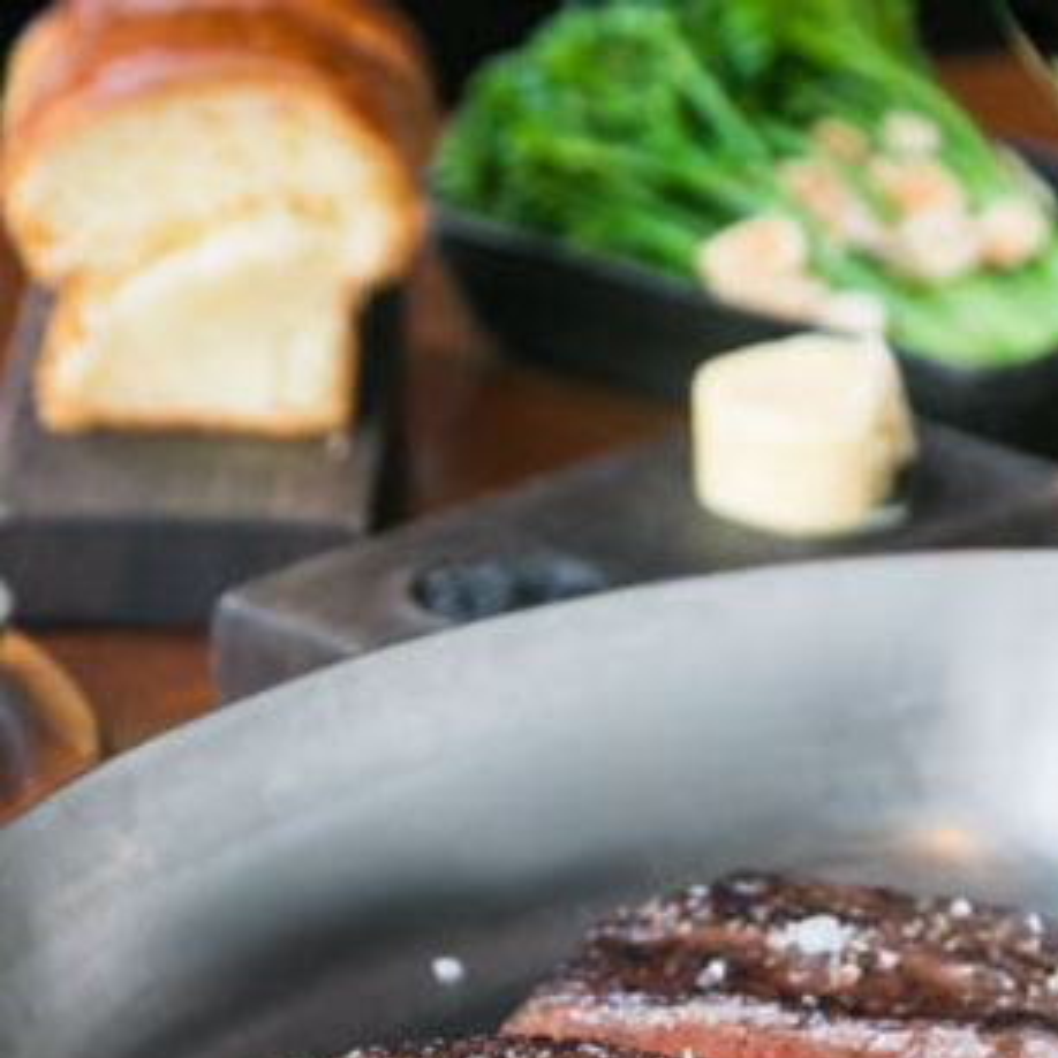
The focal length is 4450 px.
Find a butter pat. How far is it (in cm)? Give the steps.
Position in the image: (800, 433)
Opposite edges: (696, 458), (907, 409)
Size in pixels = √((907 − 696)² + (458 − 409)²) = 217 px
Actual size ≈ 4.9 cm
Depth = focal length × actual size ÷ size in pixels = 4450 × 4.9 ÷ 217 = 100.5 cm
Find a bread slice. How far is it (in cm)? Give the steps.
Position in the image: (209, 337)
Opposite edges: (39, 371), (350, 309)
Size in pixels = √((350 − 39)² + (371 − 309)²) = 317 px
Actual size ≈ 7.8 cm
Depth = focal length × actual size ÷ size in pixels = 4450 × 7.8 ÷ 317 = 109.5 cm
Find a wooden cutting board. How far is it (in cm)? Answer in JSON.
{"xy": [603, 548], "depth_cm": 99.7}
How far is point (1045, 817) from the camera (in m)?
0.879
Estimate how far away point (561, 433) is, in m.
1.144
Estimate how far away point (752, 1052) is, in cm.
79.9
